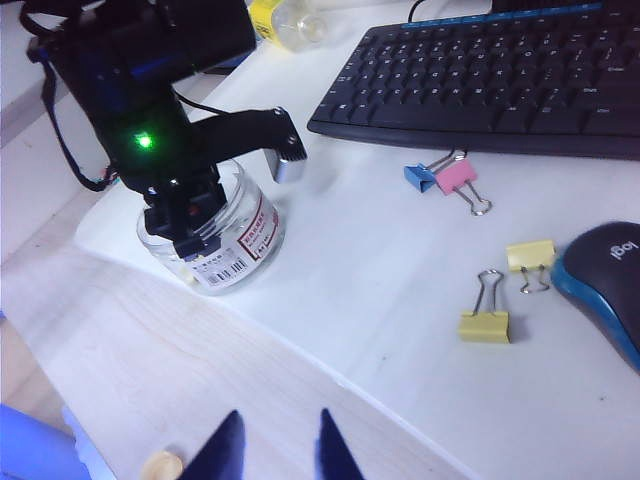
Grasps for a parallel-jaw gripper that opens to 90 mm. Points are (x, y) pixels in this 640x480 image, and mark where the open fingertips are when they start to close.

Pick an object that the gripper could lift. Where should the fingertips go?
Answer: [[481, 360], [488, 300]]

